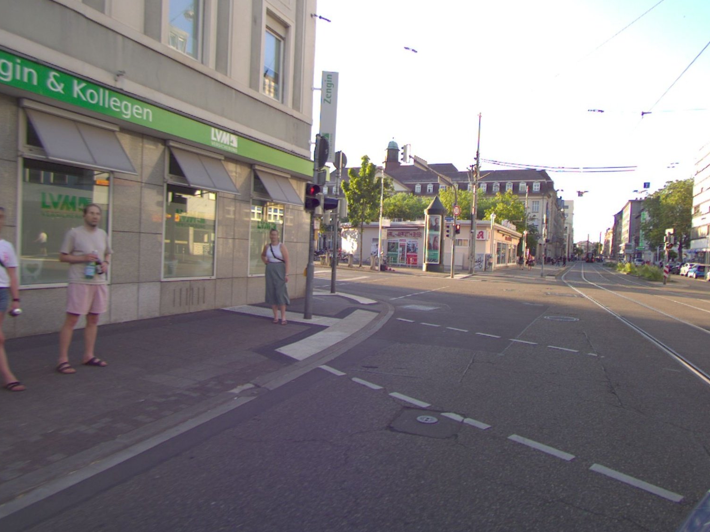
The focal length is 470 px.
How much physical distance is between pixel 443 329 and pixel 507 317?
258 cm

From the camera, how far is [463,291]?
57.1 ft

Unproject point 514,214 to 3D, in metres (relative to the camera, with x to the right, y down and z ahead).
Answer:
(21.23, -6.62, 62.50)

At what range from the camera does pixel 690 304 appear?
15.4 meters

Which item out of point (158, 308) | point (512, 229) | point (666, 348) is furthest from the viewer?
point (512, 229)

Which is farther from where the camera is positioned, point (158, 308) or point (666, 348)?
point (158, 308)

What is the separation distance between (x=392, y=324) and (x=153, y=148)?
5552mm

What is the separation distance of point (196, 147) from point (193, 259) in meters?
2.16

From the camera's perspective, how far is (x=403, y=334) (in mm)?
8287

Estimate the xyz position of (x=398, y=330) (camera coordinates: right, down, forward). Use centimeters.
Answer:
(80, 115, 862)

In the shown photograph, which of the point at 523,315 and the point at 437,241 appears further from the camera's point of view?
the point at 437,241

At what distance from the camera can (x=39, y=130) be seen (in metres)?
6.30

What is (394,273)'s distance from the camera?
27.9m

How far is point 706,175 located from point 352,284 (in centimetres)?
7426

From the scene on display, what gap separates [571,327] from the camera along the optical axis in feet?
31.3

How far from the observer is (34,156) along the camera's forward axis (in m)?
6.69

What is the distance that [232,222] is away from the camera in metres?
10.5

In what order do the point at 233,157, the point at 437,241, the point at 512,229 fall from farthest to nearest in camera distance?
1. the point at 512,229
2. the point at 437,241
3. the point at 233,157

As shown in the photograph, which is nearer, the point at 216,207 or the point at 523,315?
the point at 216,207

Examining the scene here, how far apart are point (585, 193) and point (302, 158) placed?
1005 inches

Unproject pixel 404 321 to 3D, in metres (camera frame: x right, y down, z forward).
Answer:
(1.02, 1.11, 9.63)

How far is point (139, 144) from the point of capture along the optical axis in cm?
816

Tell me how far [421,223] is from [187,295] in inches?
1367
